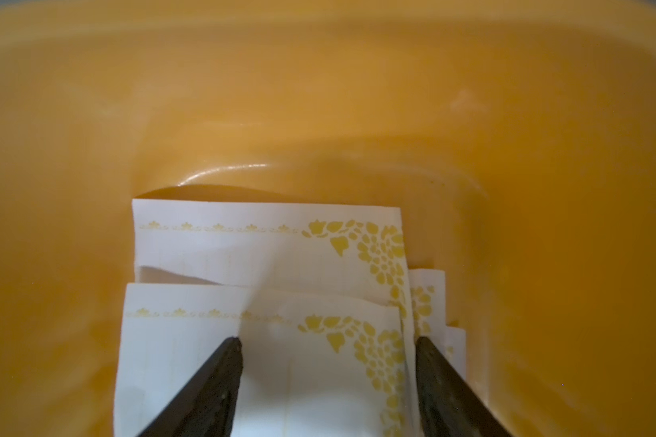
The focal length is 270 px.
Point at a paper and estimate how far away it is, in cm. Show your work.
Location: (324, 356)
Opposite edges: (119, 360), (403, 365)
Span in pixels = √((403 - 119)² + (365 - 360)²) = 284 px
Real span ≈ 9.8 cm
Depth = focal length × real span / span in pixels = 270 × 9.8 / 284 = 9.3 cm
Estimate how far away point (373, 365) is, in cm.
9.3
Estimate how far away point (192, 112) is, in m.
0.07
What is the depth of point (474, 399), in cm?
6.8
